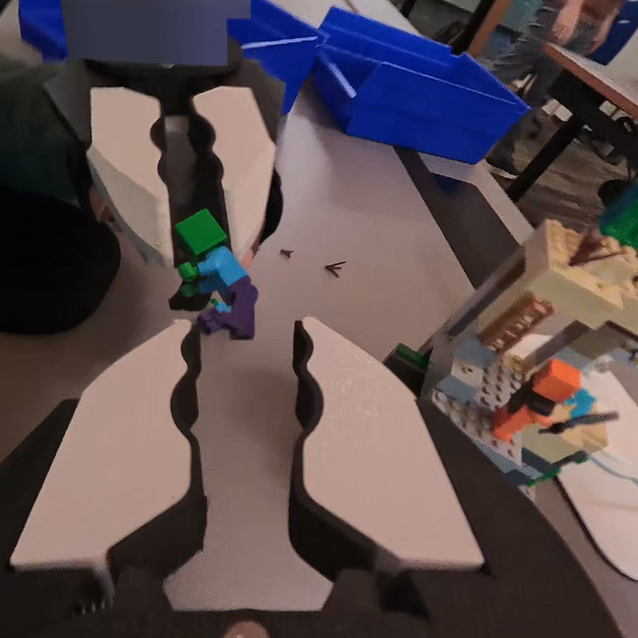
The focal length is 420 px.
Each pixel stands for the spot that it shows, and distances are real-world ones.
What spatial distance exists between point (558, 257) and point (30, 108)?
0.308 metres

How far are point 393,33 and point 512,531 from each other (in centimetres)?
87.9

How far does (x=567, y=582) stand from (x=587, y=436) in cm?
21.4

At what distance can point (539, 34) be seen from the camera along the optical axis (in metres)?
3.614

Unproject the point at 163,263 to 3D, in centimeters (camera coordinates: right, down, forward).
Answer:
(-5.2, -1.7, 13.2)

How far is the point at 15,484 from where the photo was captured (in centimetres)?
6.3

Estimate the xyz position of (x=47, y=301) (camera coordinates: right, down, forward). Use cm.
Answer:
(-17.4, -1.1, 24.2)

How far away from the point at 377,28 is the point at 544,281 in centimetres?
73.8

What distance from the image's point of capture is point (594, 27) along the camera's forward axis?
3.434 meters

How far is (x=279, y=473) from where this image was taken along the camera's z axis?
256mm

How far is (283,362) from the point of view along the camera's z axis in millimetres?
320

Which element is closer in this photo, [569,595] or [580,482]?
[569,595]

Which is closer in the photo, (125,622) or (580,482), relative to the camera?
(125,622)

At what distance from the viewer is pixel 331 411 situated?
91 millimetres

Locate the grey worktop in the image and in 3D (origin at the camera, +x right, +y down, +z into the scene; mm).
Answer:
[358, 198], at (39, -144, 551)

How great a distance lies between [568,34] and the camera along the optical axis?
3.104m

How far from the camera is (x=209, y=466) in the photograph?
0.781 ft
